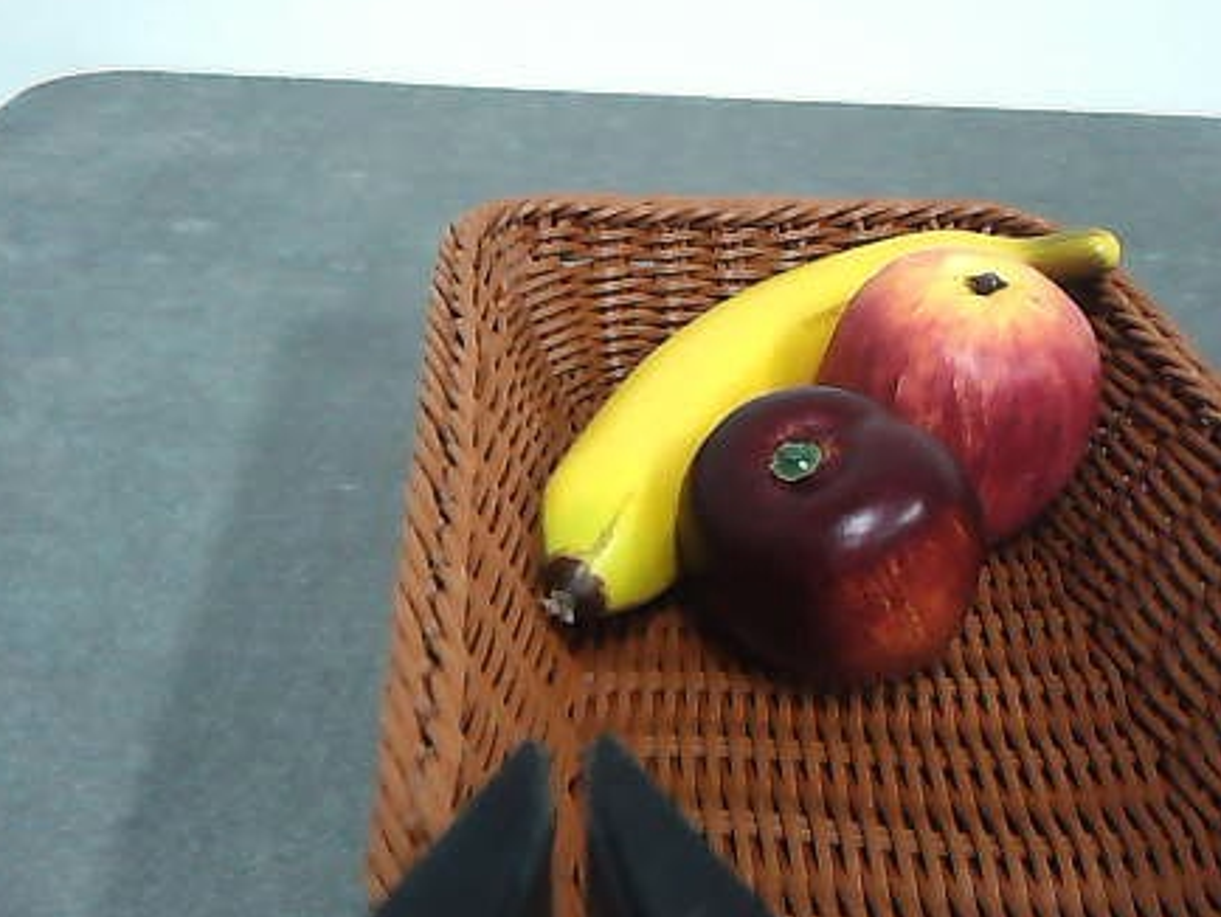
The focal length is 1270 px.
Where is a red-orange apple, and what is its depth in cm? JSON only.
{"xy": [972, 372], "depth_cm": 30.4}
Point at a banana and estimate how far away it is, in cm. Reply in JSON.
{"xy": [676, 417], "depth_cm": 30.9}
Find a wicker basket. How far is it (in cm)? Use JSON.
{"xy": [496, 642], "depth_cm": 24.4}
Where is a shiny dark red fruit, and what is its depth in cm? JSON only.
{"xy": [831, 533], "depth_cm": 25.3}
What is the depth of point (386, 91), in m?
0.699
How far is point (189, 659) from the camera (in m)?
0.306
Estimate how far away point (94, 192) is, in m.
0.554
